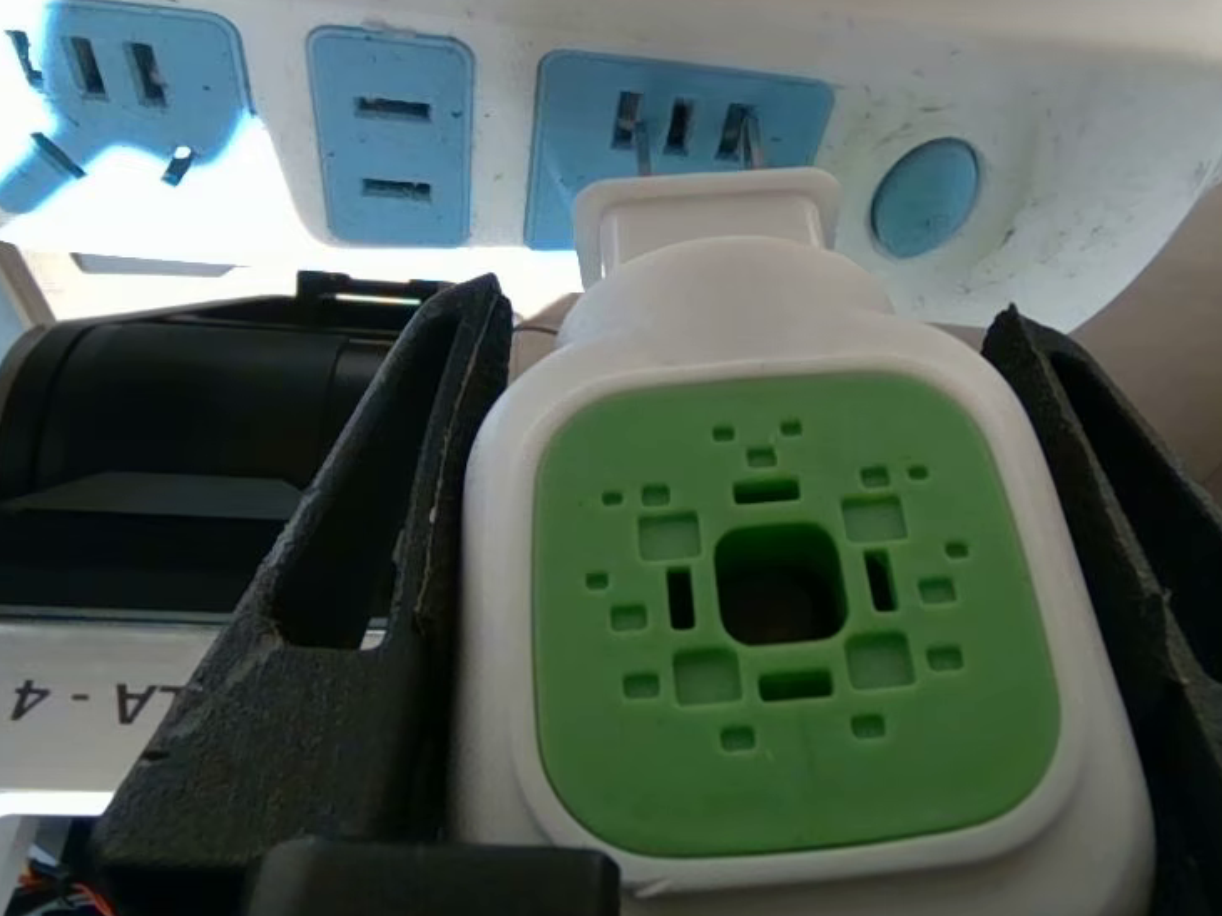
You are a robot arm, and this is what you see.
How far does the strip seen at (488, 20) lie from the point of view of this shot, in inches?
roughly 6.0 in
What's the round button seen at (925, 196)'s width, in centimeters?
roughly 2.3 cm
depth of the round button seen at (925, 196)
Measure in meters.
roughly 0.181 m
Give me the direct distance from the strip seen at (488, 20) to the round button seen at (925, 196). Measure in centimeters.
roughly 7.7 cm
